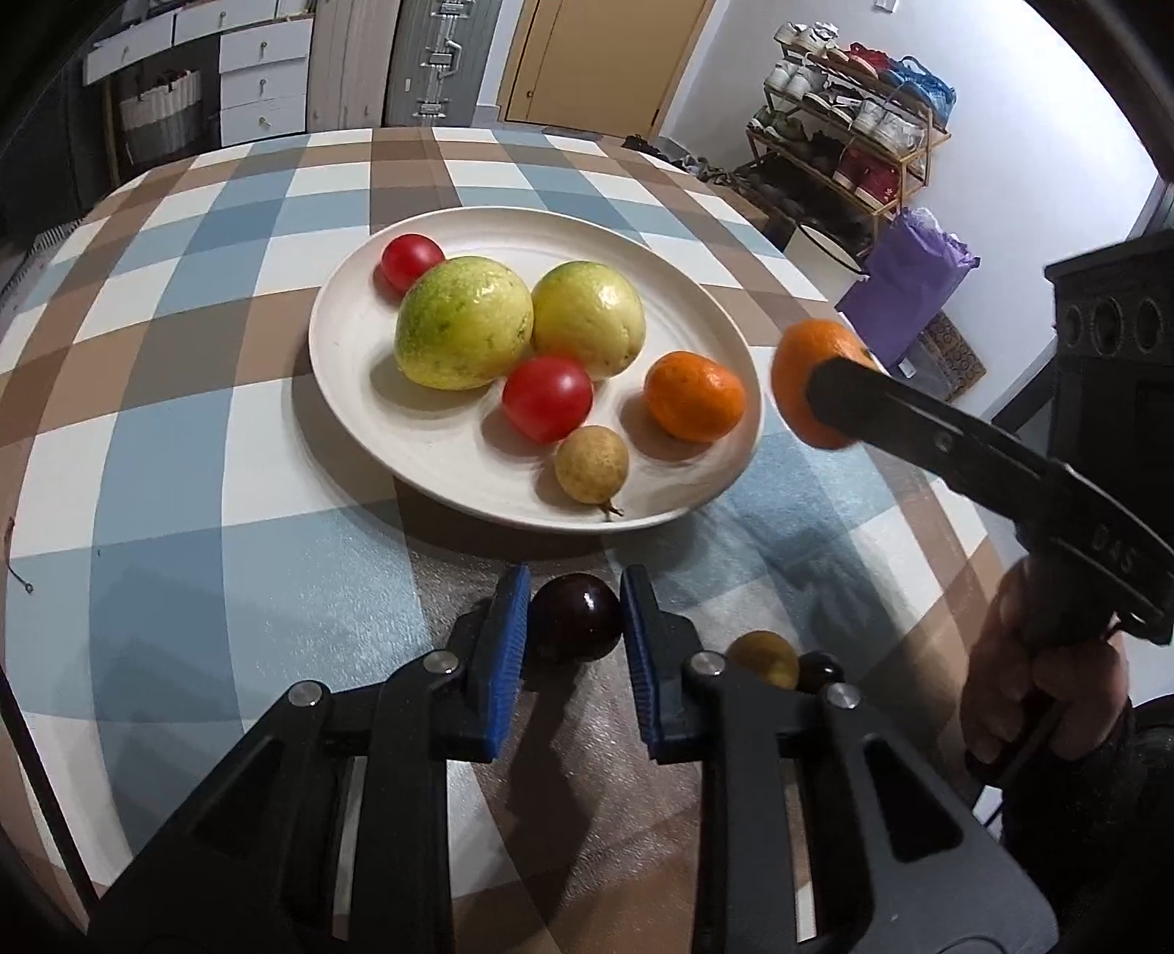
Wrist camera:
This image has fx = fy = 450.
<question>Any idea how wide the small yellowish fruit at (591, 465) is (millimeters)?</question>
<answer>24 mm</answer>
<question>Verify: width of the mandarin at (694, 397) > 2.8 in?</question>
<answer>no</answer>
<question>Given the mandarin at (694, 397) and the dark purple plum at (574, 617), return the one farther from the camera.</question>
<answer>the mandarin</answer>
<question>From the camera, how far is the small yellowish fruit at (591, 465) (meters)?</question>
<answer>0.141 m</answer>
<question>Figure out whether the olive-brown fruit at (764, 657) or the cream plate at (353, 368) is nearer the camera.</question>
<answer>the olive-brown fruit</answer>
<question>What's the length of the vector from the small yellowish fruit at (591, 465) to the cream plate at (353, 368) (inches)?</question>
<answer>3.9 in</answer>
